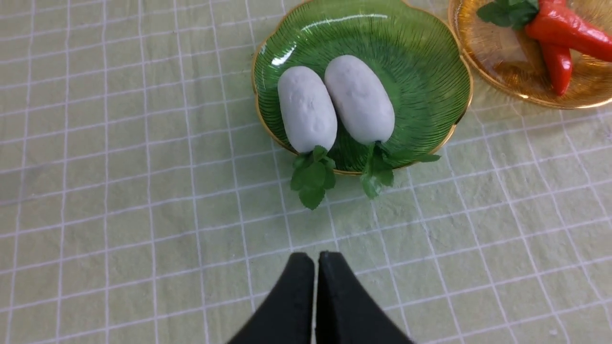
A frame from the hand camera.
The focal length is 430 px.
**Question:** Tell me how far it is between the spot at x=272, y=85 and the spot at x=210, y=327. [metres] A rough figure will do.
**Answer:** 0.28

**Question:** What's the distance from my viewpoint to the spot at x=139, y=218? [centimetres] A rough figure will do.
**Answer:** 47

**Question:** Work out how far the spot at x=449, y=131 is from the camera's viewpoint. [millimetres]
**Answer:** 457

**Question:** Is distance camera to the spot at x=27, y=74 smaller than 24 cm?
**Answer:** no

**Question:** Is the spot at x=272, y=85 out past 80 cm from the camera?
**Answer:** no

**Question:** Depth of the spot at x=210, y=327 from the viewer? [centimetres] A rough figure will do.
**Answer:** 42

